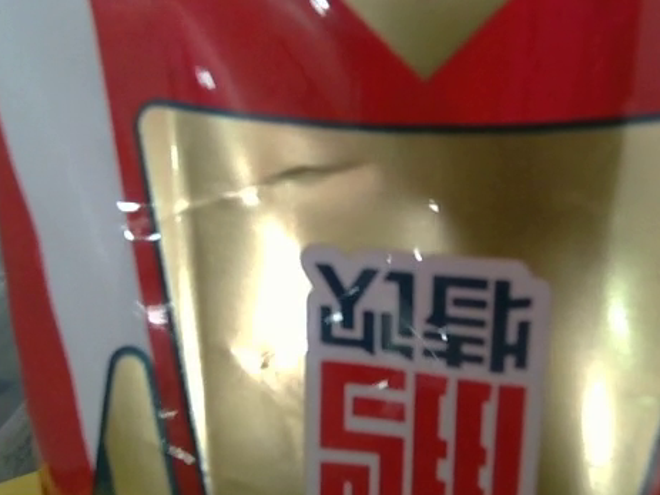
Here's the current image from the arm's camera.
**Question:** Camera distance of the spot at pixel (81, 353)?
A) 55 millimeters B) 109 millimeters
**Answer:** A

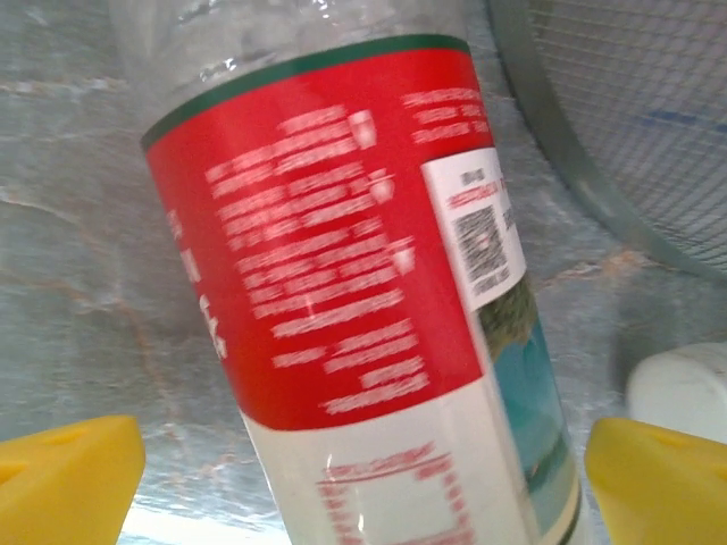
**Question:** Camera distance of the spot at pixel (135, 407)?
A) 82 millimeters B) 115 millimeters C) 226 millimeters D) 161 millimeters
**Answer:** B

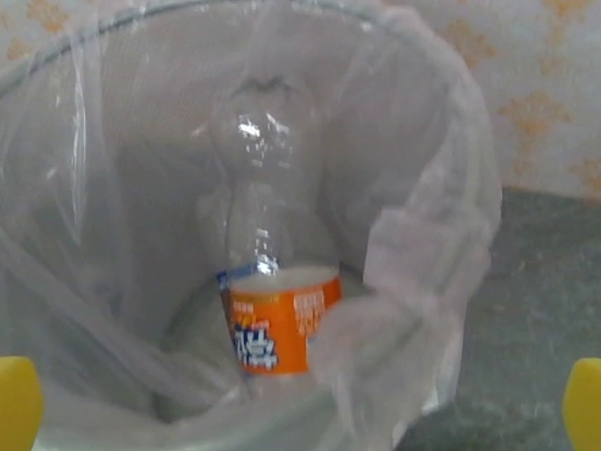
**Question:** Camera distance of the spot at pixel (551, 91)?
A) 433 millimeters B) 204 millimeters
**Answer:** A

